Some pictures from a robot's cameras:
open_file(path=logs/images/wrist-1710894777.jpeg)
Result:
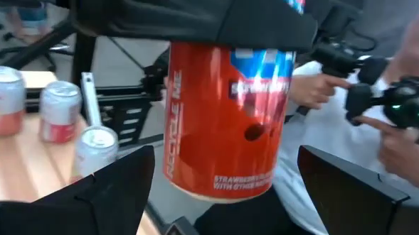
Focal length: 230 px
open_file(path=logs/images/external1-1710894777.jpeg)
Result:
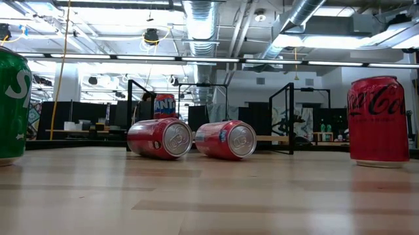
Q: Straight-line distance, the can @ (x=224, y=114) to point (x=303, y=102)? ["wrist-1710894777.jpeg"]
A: approx. 20.5 inches
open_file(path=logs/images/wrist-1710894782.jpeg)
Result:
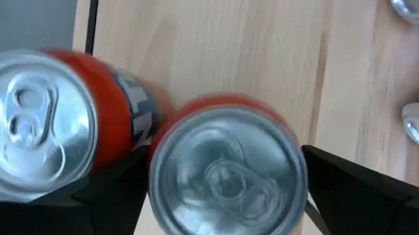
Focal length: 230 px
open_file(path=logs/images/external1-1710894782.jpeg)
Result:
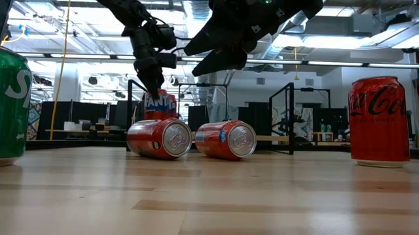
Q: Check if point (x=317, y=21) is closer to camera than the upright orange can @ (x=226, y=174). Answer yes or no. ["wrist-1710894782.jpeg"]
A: no
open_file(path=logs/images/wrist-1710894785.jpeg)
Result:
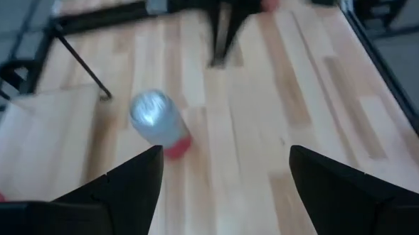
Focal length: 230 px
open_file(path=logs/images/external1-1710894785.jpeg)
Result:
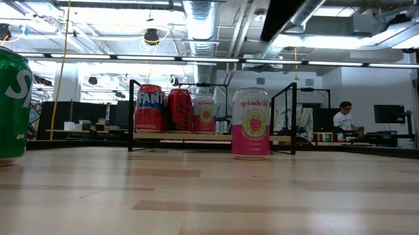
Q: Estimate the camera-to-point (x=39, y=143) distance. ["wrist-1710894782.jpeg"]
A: approx. 3.2 inches
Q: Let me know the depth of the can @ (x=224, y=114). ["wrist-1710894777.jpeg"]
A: approx. 4.0 inches
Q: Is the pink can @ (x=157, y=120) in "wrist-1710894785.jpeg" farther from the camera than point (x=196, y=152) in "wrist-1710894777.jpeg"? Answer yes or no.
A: yes
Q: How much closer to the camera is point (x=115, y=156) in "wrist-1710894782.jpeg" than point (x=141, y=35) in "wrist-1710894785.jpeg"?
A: 18.8 inches
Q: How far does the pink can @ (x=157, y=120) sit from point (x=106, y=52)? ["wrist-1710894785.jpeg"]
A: approx. 13.9 inches
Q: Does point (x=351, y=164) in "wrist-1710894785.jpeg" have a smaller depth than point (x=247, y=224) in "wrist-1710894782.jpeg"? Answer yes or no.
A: no
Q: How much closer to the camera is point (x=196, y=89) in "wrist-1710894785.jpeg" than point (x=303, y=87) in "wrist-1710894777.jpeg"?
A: 4.1 inches
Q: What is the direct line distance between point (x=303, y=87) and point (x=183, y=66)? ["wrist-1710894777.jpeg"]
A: approx. 20.3 inches
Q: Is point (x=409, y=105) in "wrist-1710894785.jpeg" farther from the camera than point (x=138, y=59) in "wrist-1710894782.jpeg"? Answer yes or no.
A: yes
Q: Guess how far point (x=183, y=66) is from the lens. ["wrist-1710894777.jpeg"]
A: approx. 4.2 inches
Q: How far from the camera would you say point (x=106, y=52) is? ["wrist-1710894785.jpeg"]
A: approx. 22.0 inches
